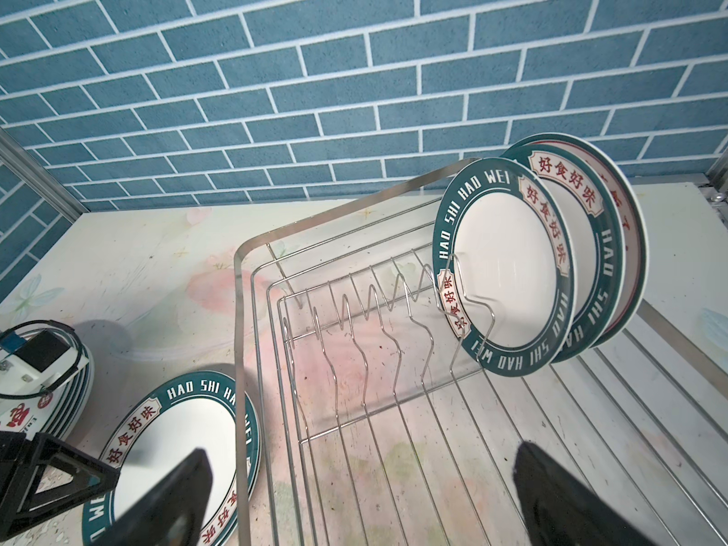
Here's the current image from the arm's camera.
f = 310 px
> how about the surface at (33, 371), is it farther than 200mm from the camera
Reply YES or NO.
YES
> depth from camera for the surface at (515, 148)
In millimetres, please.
Around 279mm.
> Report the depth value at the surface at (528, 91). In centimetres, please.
Roughly 41.8cm from the viewpoint.
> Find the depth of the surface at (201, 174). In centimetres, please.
Maybe 59.3cm.
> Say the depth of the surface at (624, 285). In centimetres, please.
The surface at (624, 285) sits about 21.4cm away.
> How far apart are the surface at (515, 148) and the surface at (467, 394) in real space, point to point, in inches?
About 8.9in, straight-line.
